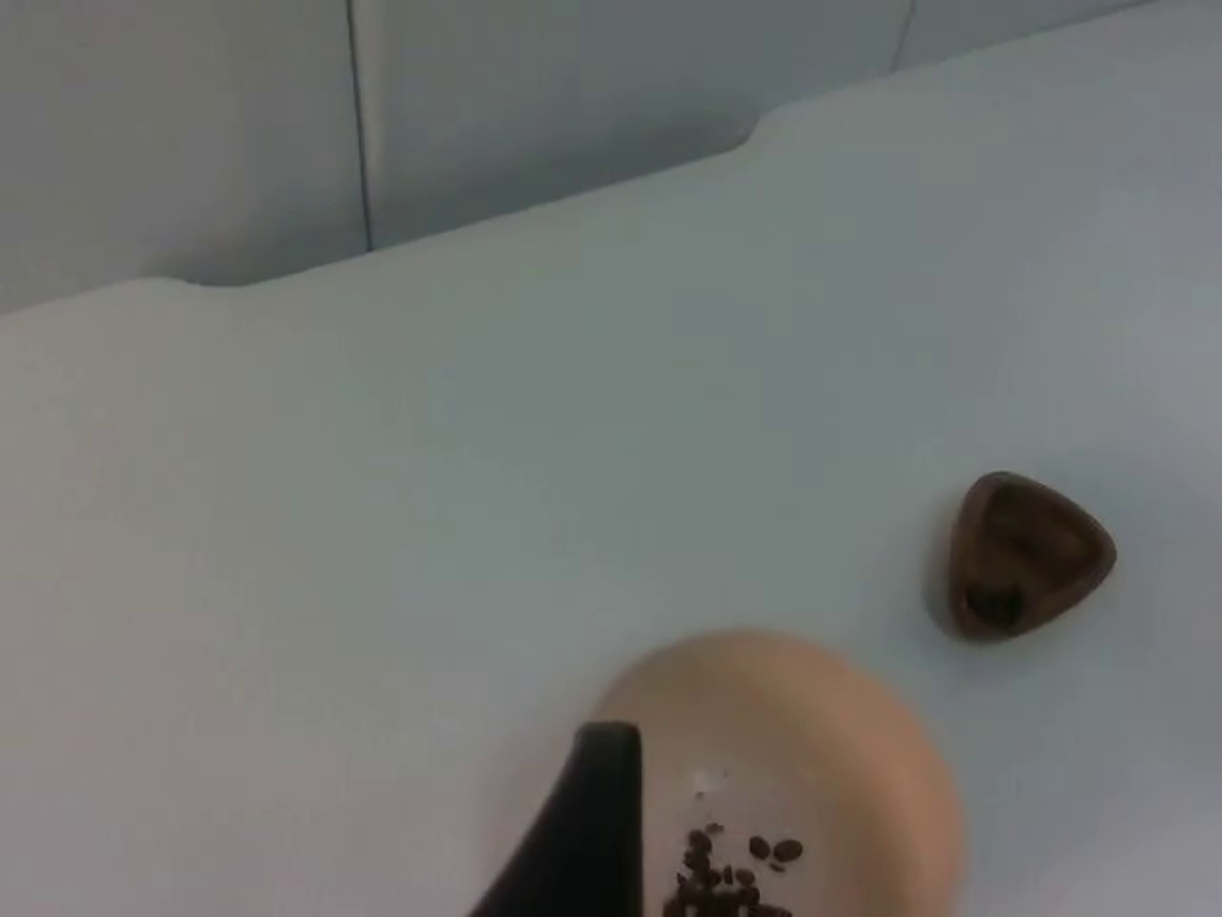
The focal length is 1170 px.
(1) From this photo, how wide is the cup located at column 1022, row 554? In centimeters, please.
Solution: About 6.9 cm
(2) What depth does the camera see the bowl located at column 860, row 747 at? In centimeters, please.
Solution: About 47.5 cm
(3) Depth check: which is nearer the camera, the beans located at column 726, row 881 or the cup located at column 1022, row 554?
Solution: The beans
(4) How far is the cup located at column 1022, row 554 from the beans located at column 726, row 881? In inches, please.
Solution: About 9.1 in
